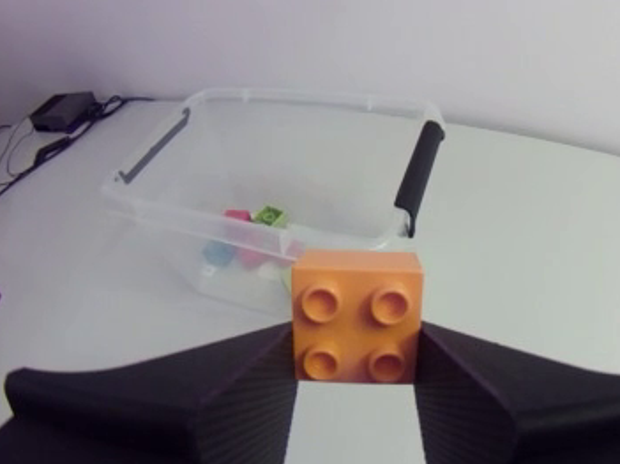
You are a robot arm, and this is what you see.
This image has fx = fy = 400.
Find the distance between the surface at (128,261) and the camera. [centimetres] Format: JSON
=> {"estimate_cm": 52.8}
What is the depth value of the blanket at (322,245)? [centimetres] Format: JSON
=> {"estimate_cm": null}
